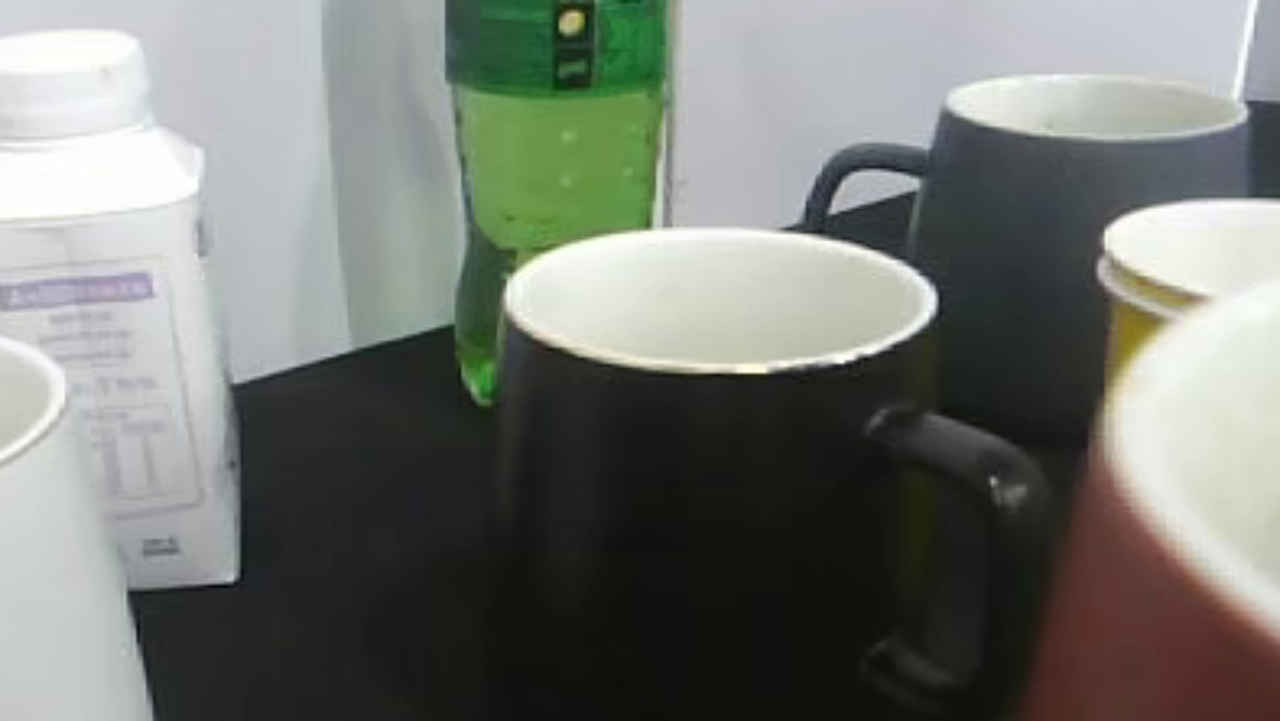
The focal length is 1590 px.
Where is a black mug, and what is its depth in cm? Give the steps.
Pixel: (716, 430)
Edges: (495, 509), (1047, 509)
Span in pixels = 1047 − 495 = 552 px
Real span ≈ 9.8 cm
Distance from the camera = focal length × real span ÷ span in pixels = 1590 × 9.8 ÷ 552 = 28.2 cm
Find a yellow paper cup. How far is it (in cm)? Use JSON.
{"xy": [1206, 238], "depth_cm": 35.0}
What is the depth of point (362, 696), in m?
0.331
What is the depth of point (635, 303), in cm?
33.4
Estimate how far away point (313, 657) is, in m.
0.346
